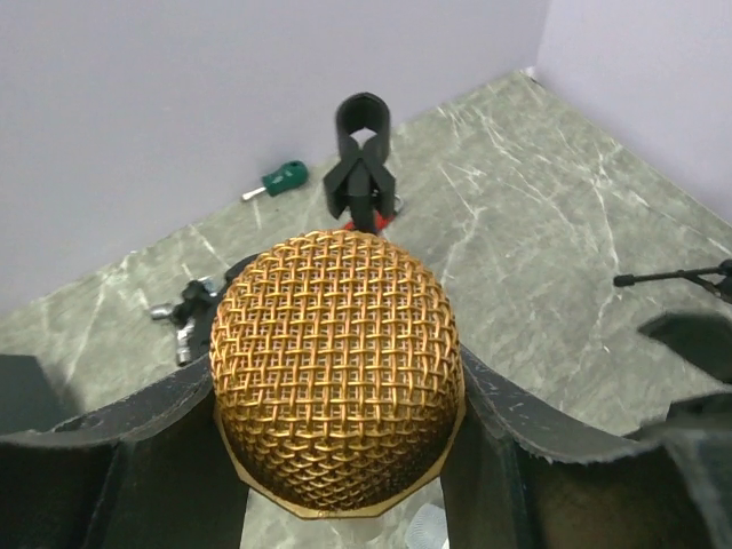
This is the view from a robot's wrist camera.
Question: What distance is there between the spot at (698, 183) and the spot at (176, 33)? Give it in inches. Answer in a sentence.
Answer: In the real scene, the spot at (698, 183) and the spot at (176, 33) are separated by 26.5 in, point to point.

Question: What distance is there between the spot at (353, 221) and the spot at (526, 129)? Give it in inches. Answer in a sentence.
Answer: In the real scene, the spot at (353, 221) and the spot at (526, 129) are separated by 17.4 in, point to point.

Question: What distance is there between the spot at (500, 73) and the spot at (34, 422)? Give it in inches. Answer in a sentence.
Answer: In the real scene, the spot at (500, 73) and the spot at (34, 422) are separated by 30.2 in, point to point.

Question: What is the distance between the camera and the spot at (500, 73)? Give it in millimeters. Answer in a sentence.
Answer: The range from the camera to the spot at (500, 73) is 787 mm.

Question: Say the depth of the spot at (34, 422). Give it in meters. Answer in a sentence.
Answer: The camera is separated from the spot at (34, 422) by 0.444 m.

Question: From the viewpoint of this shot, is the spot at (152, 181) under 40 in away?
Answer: yes

